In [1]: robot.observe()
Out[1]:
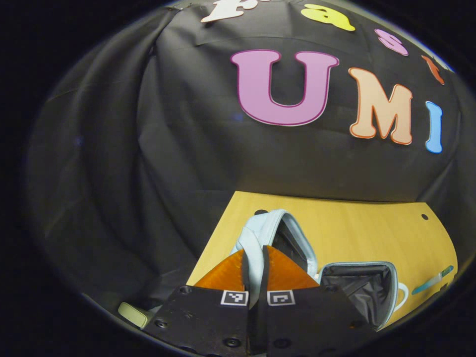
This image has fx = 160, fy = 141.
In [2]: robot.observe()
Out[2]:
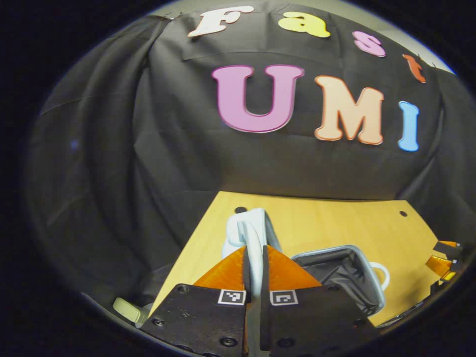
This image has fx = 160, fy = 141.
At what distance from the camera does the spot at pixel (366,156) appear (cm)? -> 52.8 cm.
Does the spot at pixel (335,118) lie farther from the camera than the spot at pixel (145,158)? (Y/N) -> N.
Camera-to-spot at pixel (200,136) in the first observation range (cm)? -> 58.4 cm.
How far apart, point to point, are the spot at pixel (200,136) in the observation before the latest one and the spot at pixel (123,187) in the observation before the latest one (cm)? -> 39.3 cm.
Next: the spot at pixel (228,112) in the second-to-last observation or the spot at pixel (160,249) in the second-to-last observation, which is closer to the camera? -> The spot at pixel (228,112) in the second-to-last observation.
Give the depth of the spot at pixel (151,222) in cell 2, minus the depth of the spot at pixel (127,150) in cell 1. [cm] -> 25.4 cm.
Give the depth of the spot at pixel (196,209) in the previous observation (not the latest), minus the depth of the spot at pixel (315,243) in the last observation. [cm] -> 32.9 cm.
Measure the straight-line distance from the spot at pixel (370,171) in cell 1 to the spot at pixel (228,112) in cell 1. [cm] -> 60.3 cm.
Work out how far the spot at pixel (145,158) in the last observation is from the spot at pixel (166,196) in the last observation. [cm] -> 26.8 cm.
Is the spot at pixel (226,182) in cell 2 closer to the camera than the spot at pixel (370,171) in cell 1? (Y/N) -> N.
